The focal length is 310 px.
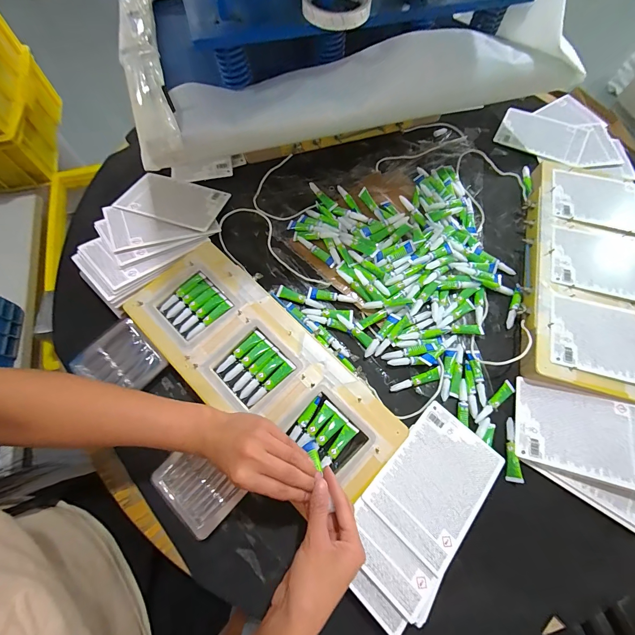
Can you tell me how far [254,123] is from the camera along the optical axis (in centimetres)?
44.2

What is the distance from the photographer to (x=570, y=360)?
43.9 cm

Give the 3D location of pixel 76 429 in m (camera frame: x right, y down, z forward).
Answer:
(-0.235, 0.109, 0.300)

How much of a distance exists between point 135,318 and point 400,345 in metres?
0.40

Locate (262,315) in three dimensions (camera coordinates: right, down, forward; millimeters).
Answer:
(-83, -3, 462)

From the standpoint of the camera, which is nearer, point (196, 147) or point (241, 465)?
point (241, 465)

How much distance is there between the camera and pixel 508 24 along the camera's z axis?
0.47 meters

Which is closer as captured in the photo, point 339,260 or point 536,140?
point 339,260

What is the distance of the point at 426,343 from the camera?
1.557 ft

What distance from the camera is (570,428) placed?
0.42 meters

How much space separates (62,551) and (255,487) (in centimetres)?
22.3

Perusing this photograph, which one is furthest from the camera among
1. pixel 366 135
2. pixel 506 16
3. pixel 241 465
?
pixel 366 135

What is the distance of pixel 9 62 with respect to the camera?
0.76 meters

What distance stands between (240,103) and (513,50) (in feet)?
1.38

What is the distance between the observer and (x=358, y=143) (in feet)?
2.07

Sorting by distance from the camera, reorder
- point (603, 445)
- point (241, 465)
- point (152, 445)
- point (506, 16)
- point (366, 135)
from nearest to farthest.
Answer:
point (241, 465), point (152, 445), point (603, 445), point (506, 16), point (366, 135)

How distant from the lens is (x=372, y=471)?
390 mm

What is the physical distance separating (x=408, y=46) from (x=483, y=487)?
23.82 inches

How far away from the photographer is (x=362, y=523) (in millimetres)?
367

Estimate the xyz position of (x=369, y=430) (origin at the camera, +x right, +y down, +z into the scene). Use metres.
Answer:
(0.069, 0.149, 0.406)

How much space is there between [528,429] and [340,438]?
266 millimetres

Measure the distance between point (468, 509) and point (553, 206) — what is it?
515mm
